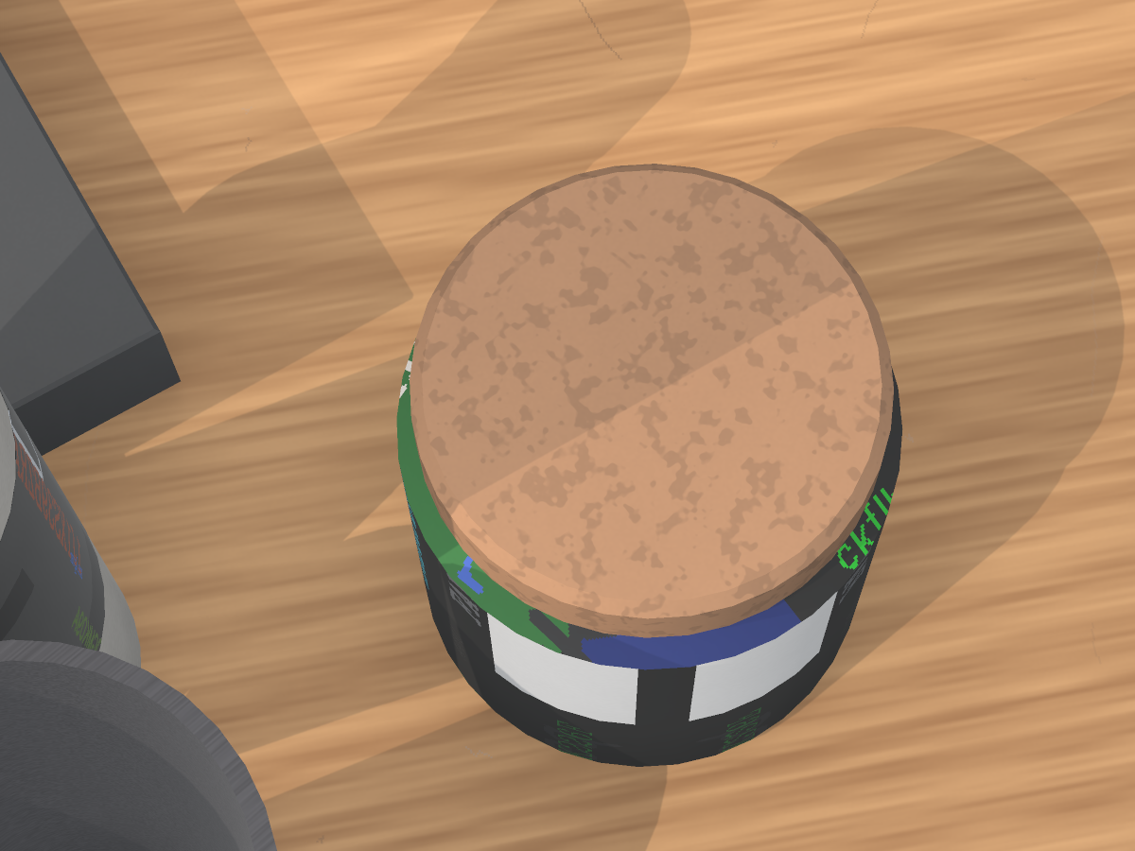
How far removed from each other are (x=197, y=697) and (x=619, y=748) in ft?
0.262

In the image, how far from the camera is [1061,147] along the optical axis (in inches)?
21.03

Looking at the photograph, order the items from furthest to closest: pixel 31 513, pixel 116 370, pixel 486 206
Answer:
pixel 486 206 → pixel 116 370 → pixel 31 513

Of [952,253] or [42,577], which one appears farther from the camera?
[952,253]

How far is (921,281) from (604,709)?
0.400 feet

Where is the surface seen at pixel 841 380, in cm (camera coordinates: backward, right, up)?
(-41.6, 4.1, 0.7)

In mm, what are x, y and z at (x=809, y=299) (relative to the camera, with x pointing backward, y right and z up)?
(-421, 37, 19)

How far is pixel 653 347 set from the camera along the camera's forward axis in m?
0.419

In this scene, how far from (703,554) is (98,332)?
14.0 centimetres

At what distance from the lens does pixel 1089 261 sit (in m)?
0.526

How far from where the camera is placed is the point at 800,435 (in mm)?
414

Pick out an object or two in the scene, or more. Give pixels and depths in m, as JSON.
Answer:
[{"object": "jar", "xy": [647, 460], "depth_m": 0.413}]

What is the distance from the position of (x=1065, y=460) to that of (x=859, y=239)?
2.28 inches

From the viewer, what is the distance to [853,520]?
415 mm

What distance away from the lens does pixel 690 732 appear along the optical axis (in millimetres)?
467

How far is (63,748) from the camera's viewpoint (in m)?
0.422

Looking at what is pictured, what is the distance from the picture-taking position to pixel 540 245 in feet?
1.392

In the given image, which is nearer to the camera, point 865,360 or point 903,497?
point 865,360
